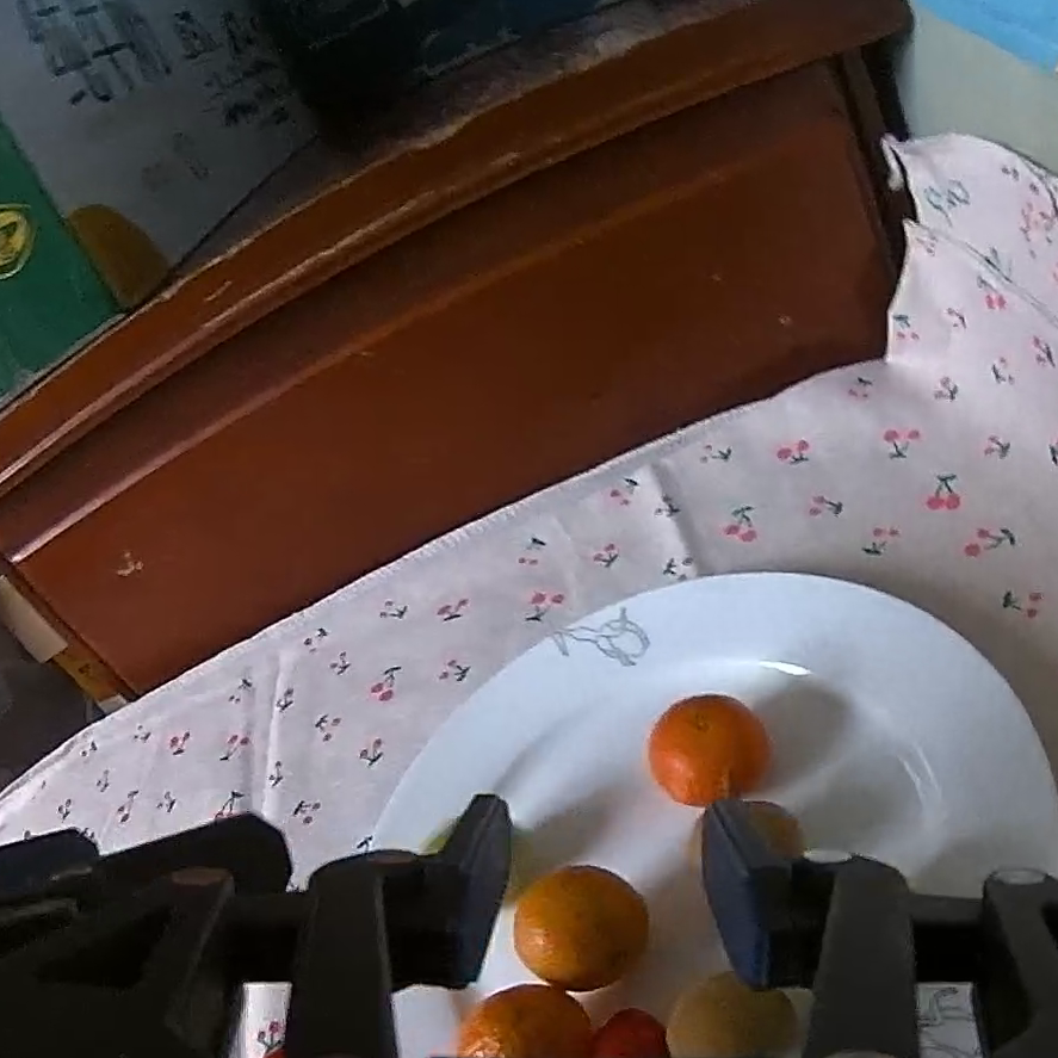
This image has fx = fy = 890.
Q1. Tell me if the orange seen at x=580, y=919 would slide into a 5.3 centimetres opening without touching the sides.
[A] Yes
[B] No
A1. [A]

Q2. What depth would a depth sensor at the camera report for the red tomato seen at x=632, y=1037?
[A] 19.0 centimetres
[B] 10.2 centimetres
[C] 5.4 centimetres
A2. [A]

